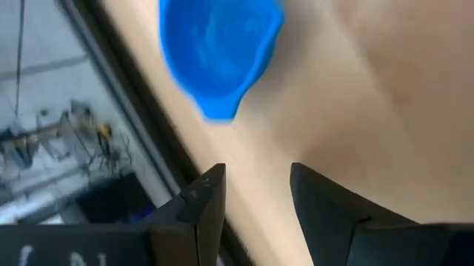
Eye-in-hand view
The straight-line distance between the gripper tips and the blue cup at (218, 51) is 6 cm.
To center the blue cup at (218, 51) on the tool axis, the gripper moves 2 cm left and 5 cm up.
